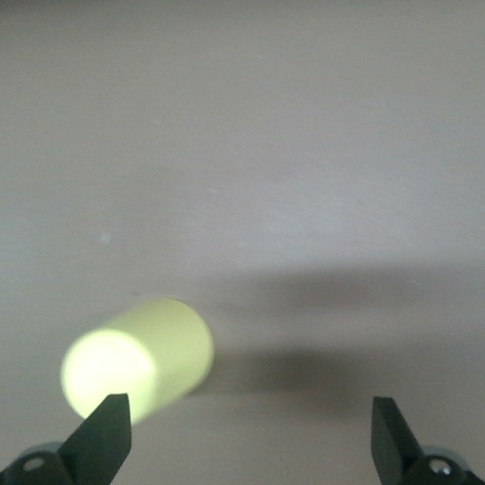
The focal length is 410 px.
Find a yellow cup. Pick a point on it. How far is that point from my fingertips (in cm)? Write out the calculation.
Where the fingertips would meet: at (255, 406), depth ≈ 16.4 cm
Yellow cup: at (136, 361), depth ≈ 22.7 cm
Ahead = object depth - fingertip depth = 22.7 - 16.4 = 6.3 cm
Right of the fingertips ≈ -7.0 cm
Down from the fingertips ≈ -0.2 cm
Distance = sqrt(ahead^2 + right^2 + down^2) = sqrt(6.3^2 + (-7.0)^2 + (-0.2)^2) = 9.4 cm
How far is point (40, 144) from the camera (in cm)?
31.9
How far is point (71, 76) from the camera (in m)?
0.316
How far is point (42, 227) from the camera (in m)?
0.320
